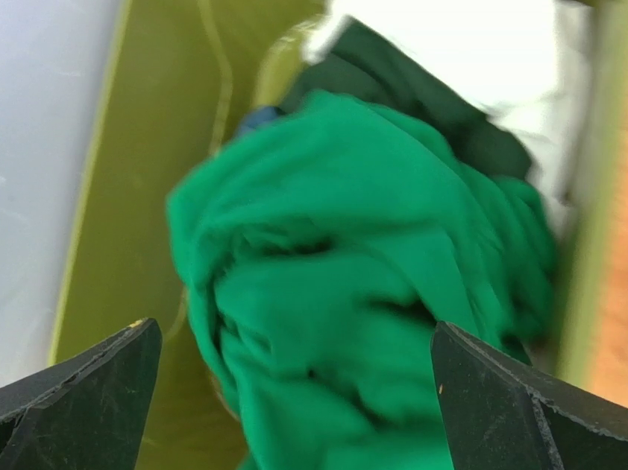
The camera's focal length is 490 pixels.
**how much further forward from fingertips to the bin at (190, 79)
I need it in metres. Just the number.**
0.257

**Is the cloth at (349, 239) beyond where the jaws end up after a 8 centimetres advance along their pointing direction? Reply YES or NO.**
NO.

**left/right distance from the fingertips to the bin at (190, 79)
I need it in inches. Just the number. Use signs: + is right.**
-3.2

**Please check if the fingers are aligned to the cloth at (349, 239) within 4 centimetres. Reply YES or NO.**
YES.

